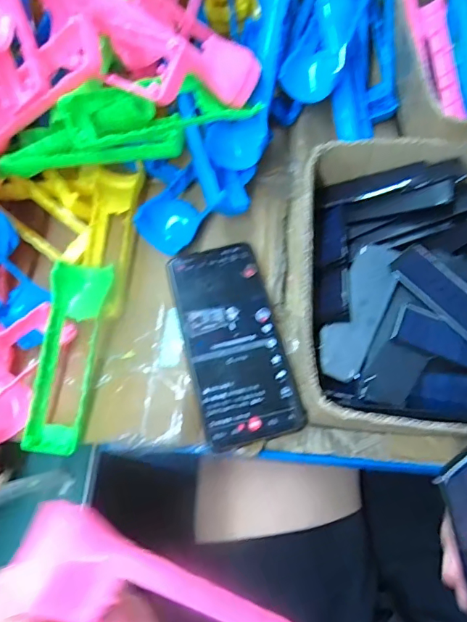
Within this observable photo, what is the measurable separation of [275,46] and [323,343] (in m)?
0.258

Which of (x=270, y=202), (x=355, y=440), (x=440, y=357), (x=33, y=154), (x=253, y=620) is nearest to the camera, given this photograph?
(x=253, y=620)

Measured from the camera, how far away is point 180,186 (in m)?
0.406

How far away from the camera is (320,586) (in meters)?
0.370

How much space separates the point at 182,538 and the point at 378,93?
46.2 centimetres

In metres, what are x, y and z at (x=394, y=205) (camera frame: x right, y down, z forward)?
(0.127, -0.083, 0.353)

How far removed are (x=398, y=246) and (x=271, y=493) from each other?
8.71 inches

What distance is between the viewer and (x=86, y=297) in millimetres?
390

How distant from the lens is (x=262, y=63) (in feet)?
1.270

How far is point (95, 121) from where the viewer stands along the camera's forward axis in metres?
0.354

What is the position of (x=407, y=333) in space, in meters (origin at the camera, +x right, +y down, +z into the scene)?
(0.120, 0.016, 0.309)

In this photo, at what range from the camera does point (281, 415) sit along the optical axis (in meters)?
0.334

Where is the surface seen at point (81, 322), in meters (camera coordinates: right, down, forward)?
(-0.132, 0.010, 0.389)

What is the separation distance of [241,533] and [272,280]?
0.690ft

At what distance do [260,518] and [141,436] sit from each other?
11.9 cm

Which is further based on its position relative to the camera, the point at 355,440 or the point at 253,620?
the point at 355,440

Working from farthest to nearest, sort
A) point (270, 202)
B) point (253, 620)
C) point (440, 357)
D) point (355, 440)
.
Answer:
point (270, 202), point (355, 440), point (440, 357), point (253, 620)

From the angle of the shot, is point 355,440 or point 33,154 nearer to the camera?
point 355,440

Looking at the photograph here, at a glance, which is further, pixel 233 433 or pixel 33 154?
pixel 33 154

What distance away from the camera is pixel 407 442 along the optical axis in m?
0.329

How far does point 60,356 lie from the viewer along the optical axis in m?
0.394

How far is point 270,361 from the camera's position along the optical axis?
1.151 ft

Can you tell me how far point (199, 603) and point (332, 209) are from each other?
290 millimetres
